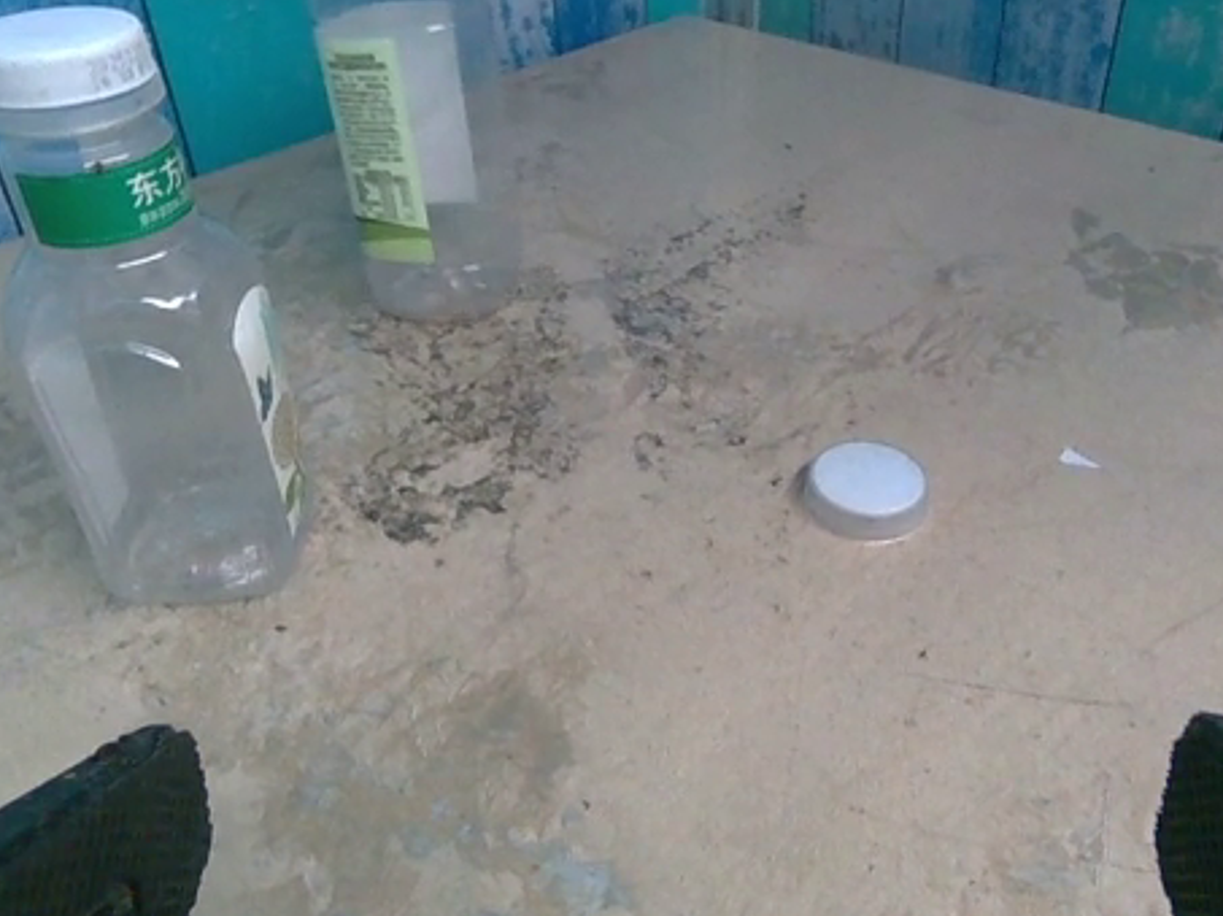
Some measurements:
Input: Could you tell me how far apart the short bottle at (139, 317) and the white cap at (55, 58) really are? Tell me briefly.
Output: ~6.3 cm
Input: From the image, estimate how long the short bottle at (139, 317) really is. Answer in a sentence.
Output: It's 16.7 cm long.
